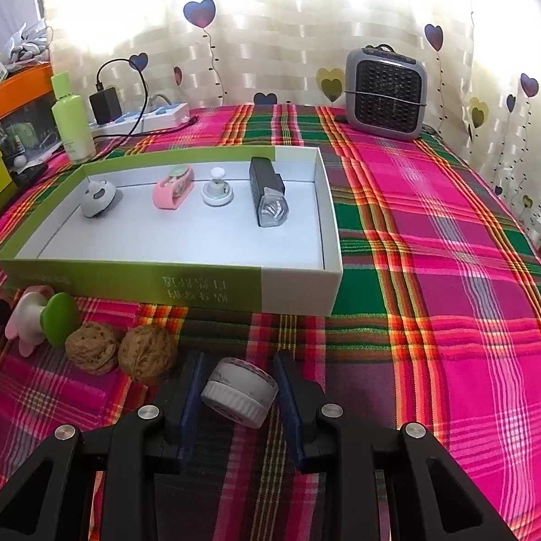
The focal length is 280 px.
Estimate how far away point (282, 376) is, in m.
0.098
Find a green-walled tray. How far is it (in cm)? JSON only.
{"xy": [193, 287], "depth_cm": 14.0}
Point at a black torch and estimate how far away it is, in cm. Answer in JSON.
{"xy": [268, 196], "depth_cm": 17.6}
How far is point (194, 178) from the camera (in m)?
0.245
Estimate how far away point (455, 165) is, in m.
0.269
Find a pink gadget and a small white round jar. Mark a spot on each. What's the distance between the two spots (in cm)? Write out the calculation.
Pink gadget: pixel (175, 189), depth ~ 21.5 cm
Small white round jar: pixel (238, 392), depth ~ 9.7 cm
Gap across the image ~ 12.8 cm
Depth gap = 21.5 - 9.7 = 11.8 cm
Total distance = sqrt(gap across the image**2 + depth gap**2) = sqrt(12.8**2 + 11.8**2) = 17.4 cm
